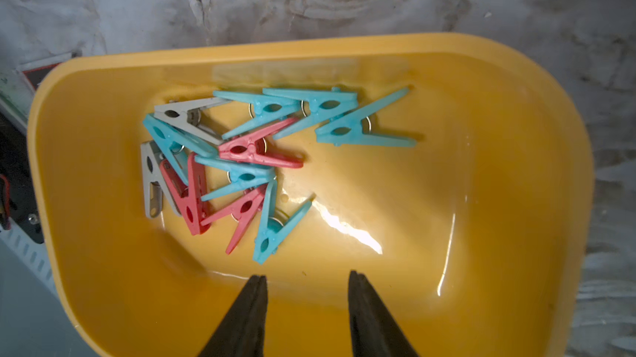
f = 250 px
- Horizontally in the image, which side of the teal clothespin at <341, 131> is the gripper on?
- left
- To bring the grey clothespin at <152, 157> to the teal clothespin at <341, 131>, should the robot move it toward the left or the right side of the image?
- right
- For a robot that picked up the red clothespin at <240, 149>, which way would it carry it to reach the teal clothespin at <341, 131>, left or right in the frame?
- right
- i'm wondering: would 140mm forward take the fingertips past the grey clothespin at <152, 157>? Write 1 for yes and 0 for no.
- 1
